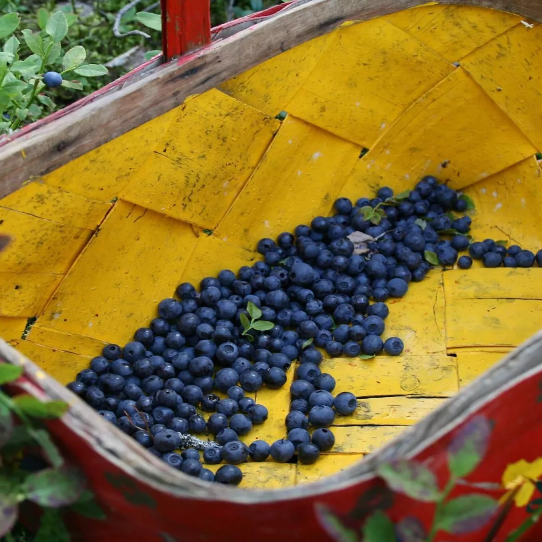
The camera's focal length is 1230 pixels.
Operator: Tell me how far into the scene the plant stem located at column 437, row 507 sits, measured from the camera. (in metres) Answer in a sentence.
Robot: The plant stem located at column 437, row 507 lies at roughly 0.306 metres from the camera.
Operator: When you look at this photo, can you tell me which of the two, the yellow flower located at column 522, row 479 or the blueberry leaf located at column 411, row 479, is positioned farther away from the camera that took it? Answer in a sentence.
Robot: Of the yellow flower located at column 522, row 479 and the blueberry leaf located at column 411, row 479, the one sitting further away is the yellow flower.
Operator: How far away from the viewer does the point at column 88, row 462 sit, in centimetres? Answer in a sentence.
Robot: The point at column 88, row 462 appears at a camera distance of 33.1 centimetres.
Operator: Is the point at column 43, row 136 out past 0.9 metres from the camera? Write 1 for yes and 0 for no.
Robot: 0
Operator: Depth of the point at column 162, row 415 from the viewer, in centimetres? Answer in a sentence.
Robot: The camera sees the point at column 162, row 415 at a depth of 47.5 centimetres.
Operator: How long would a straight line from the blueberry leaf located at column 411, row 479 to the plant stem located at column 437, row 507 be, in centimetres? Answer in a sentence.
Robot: The distance of the blueberry leaf located at column 411, row 479 from the plant stem located at column 437, row 507 is about 1.3 centimetres.
